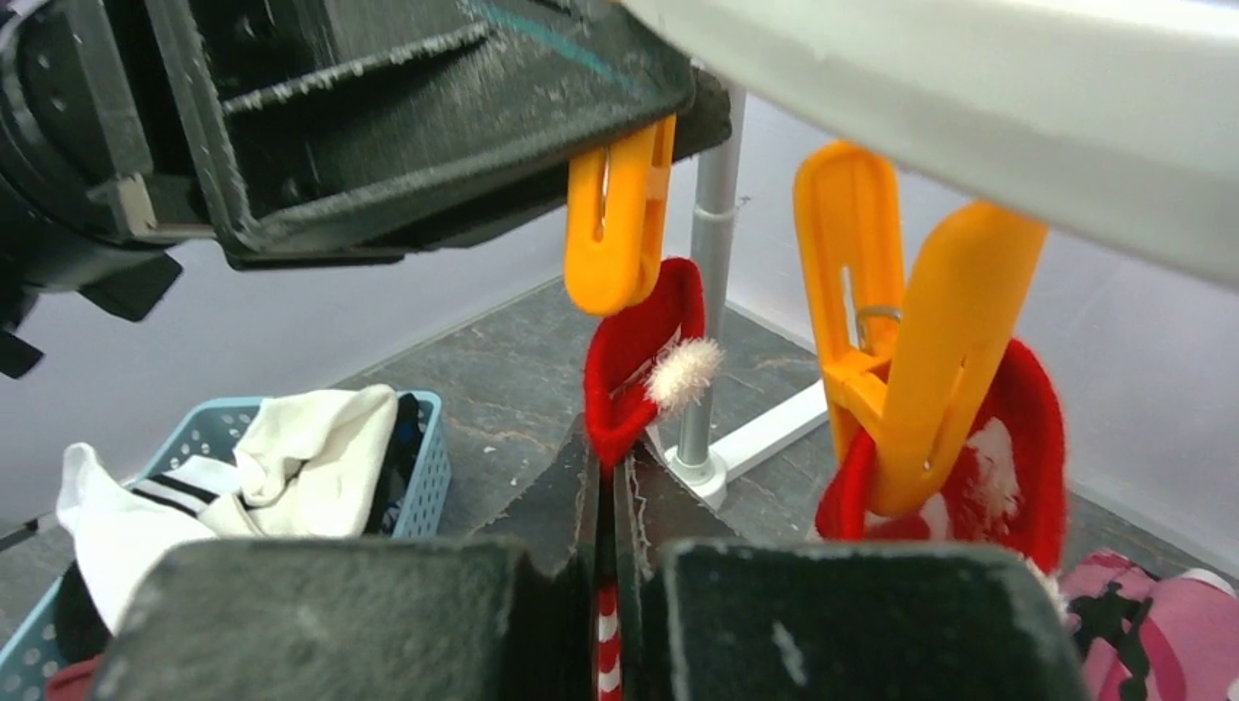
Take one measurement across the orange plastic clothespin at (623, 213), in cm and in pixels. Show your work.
Physical span ≈ 1.8 cm
Endpoints: (568, 208), (663, 218)
Span in pixels = √((663 - 568)² + (218 - 208)²) = 96 px
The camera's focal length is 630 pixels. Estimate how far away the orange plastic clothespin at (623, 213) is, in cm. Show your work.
Depth = focal length × physical span / span in pixels = 630 × 1.8 / 96 = 11.8 cm
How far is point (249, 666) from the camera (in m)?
0.03
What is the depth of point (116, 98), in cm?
11.1
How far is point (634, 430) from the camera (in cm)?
11.4
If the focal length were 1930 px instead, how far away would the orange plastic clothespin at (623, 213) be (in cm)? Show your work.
Depth = focal length × physical span / span in pixels = 1930 × 1.8 / 96 = 36.2 cm
